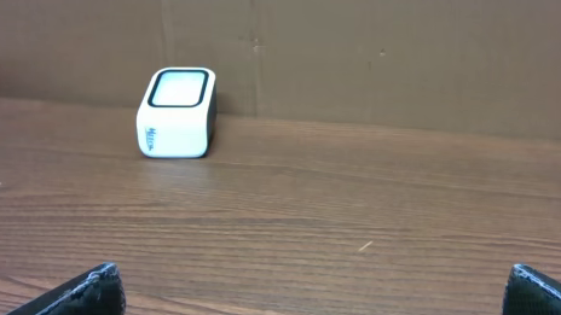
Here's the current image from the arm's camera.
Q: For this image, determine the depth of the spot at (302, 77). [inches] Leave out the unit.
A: 24.4
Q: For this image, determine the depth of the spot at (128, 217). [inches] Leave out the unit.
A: 16.7
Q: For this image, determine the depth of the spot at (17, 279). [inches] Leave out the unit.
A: 13.8
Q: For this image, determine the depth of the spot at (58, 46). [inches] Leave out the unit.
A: 27.3
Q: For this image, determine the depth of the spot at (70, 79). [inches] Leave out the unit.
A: 28.2
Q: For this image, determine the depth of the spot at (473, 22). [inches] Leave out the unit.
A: 20.7
